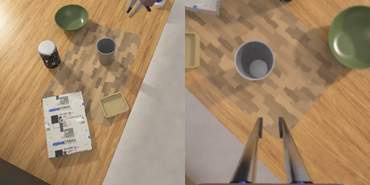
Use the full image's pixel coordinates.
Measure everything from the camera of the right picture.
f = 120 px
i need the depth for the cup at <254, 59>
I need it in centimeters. 33.3
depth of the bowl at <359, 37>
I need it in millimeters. 362
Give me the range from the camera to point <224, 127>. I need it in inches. 47.5
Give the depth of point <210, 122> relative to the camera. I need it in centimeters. 119.2
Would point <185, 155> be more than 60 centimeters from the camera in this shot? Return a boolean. True
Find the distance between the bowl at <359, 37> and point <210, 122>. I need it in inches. 52.2
